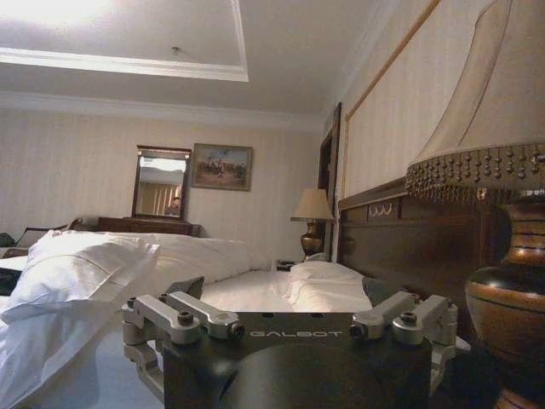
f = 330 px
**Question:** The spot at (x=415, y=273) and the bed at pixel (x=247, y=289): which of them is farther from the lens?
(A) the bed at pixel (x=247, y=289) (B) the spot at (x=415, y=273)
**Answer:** (A) the bed at pixel (x=247, y=289)

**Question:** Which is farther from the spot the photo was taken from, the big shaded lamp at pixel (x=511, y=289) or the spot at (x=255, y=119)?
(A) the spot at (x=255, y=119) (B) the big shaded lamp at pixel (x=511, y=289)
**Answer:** (A) the spot at (x=255, y=119)

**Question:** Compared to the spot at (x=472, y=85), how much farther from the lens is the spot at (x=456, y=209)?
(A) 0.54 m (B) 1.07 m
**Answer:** (A) 0.54 m

